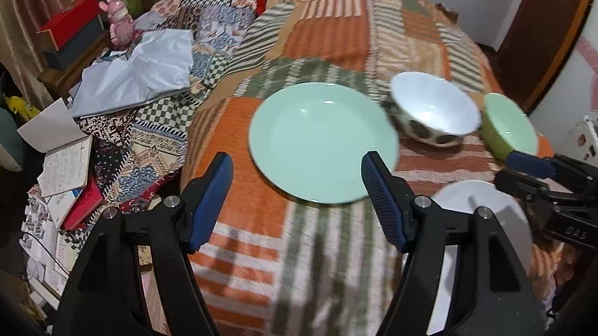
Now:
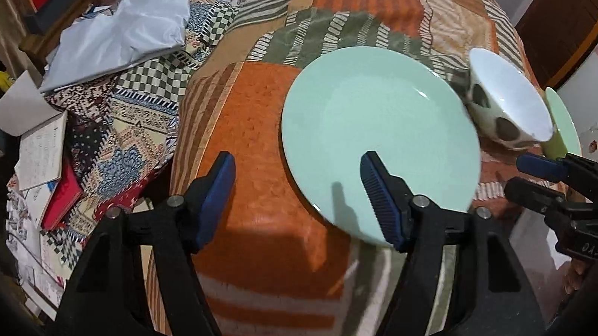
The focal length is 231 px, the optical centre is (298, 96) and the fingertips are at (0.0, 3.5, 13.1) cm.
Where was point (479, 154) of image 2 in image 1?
[398, 150]
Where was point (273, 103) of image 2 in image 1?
[247, 122]
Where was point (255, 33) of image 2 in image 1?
[241, 78]
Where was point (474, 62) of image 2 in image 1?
[394, 84]
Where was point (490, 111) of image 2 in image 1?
[404, 117]
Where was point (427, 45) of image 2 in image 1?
[371, 76]
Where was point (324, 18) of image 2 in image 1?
[287, 64]
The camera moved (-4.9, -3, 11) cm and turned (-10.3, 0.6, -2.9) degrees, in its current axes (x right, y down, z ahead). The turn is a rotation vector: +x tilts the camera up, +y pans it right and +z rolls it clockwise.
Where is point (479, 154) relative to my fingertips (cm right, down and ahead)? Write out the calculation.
Match in image 1: (398, 150)
Lens distortion: too large to triangulate
Depth ≈ 15.9 cm
Right of the camera ≈ 16.7 cm
Down from the camera ≈ 5.3 cm
Offset = (right, down, depth) − fingertips = (16.7, 5.3, 15.9) − (0.0, 3.5, 13.1) = (16.7, 1.8, 2.8) cm
If I closed now, would that point be between the fingertips? no
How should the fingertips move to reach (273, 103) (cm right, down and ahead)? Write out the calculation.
Match in image 1: (247, 122)
Lens distortion: small
Without the rotation = (247, 122) rotated by (10.3, -0.6, 2.9) degrees = (244, 78)
Parallax in x = 244 − 273 = -29 px
Pixels from centre = 244 − 298 = -54 px
Depth = (focal length × move right − pixels from centre × move ahead) ÷ parallax = (231 × (-4.9) − (-54) × 11) ÷ (-29) = (-1131.9 − (-594)) ÷ (-29) = -537.9 ÷ (-29) = 18.5 cm
Right of the camera = (x − centre x) × depth ÷ focal length = (273 − 298) × 18.5 ÷ 231 = -2.0 cm
Down from the camera = (y − centre y) × depth ÷ focal length = (103 − 96) × 18.5 ÷ 231 = 0.6 cm
Offset = (right, down, depth) − fingertips = (-2.0, 0.6, 18.5) − (0.0, 3.5, 13.1) = (-2.0, -2.9, 5.4) cm
If I closed now, would that point be between the fingertips? no
